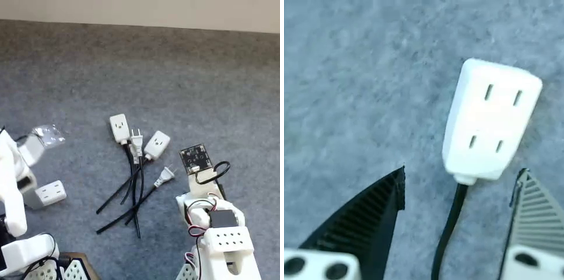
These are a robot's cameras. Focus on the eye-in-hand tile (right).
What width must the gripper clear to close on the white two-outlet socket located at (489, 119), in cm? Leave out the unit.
3.4
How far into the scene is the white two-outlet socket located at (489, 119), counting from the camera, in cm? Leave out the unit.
11.2
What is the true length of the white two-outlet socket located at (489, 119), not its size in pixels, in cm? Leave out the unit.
5.9
